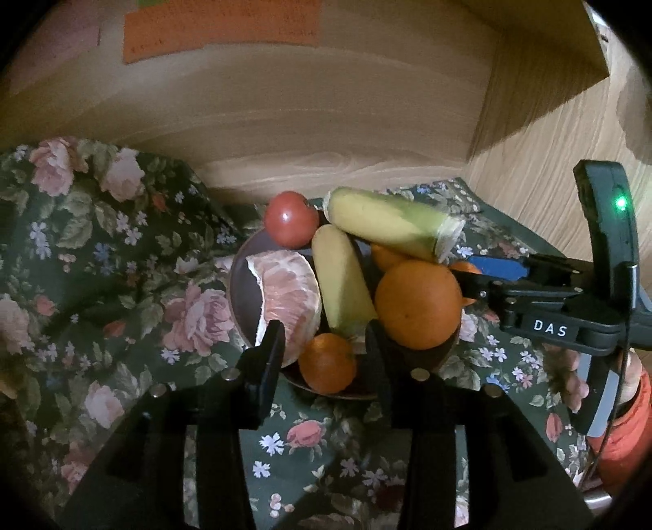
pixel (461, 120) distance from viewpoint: 0.33 m
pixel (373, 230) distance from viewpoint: 0.17 m
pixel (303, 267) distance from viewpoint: 0.19 m
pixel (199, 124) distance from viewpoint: 0.21 m
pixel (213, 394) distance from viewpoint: 0.07 m
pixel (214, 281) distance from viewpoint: 0.20 m
